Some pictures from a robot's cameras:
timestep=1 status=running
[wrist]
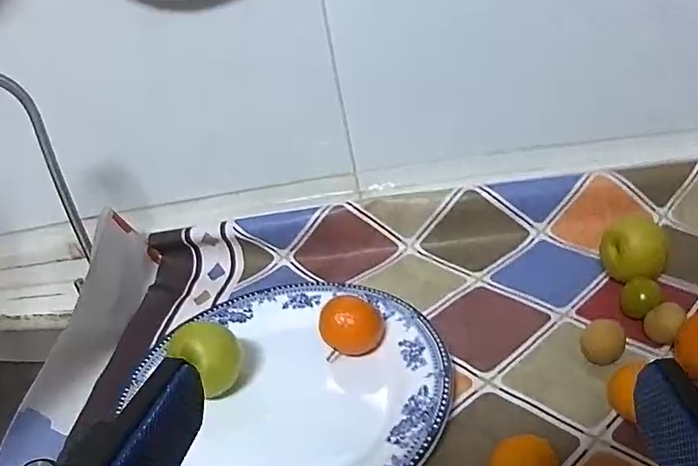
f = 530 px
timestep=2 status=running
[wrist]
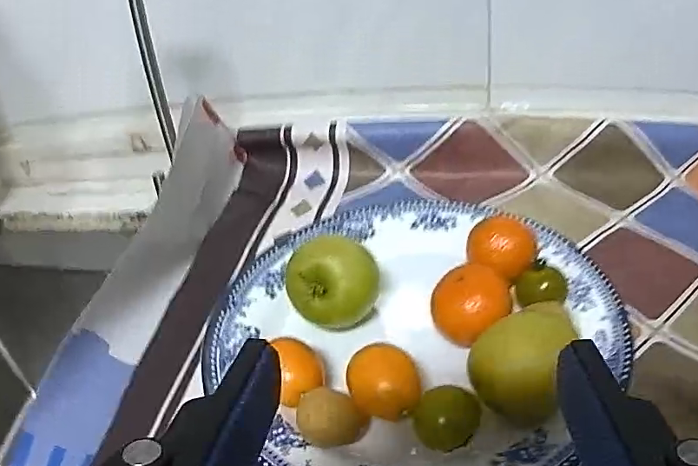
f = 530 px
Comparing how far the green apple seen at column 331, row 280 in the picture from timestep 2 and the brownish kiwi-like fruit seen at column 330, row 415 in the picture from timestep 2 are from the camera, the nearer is the brownish kiwi-like fruit.
